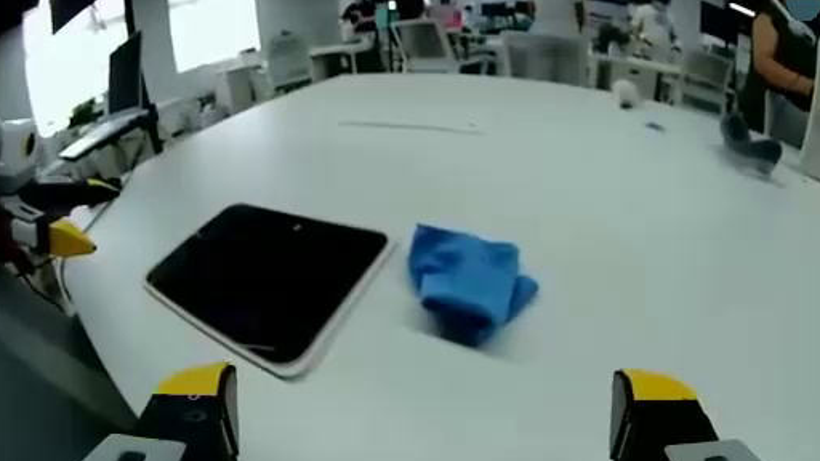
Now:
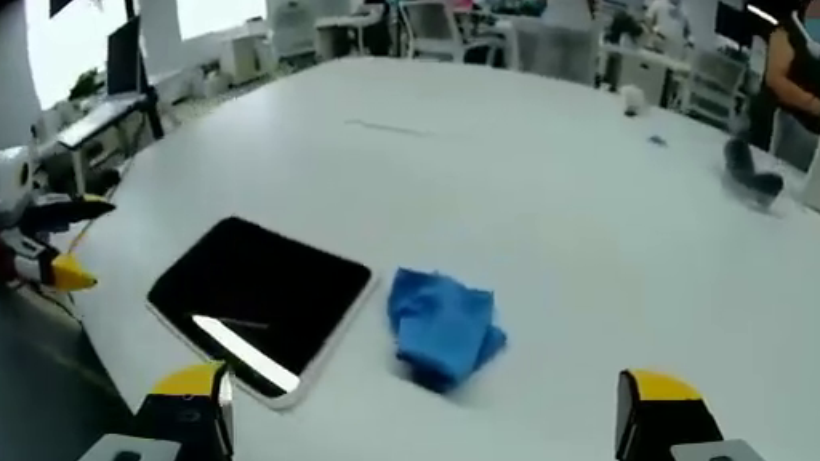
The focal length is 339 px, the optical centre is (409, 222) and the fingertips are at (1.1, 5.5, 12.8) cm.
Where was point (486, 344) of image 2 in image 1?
[516, 295]
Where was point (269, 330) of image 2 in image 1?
[278, 299]
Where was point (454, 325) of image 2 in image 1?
[481, 275]
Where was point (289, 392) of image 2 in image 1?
[299, 358]
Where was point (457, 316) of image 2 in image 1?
[482, 267]
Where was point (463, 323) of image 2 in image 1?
[490, 273]
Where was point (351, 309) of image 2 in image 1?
[367, 274]
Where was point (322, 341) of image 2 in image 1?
[337, 306]
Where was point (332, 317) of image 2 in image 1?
[347, 283]
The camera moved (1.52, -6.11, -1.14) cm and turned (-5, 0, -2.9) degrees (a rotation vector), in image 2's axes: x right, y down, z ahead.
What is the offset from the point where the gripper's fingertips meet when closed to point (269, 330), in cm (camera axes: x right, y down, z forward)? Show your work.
Match in image 1: (278, 299)
Lens distortion: too large to triangulate
Estimated depth: about 26.9 cm
Right of the camera: about -12.3 cm
Down from the camera: about 9.5 cm
From the fingertips = (right, down, depth) - fingertips = (-12.3, 9.5, 26.9) - (1.1, 5.5, 12.8) = (-13.4, 4.0, 14.1) cm
Would closing now pinch that exact spot? no
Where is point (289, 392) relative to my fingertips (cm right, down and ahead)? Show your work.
Match in image 1: (299, 358)
Lens distortion: too large to triangulate
Estimated depth: about 22.4 cm
Right of the camera: about -9.2 cm
Down from the camera: about 13.0 cm
From the fingertips = (right, down, depth) - fingertips = (-9.2, 13.0, 22.4) - (1.1, 5.5, 12.8) = (-10.3, 7.5, 9.6) cm
Would closing now pinch that exact spot? no
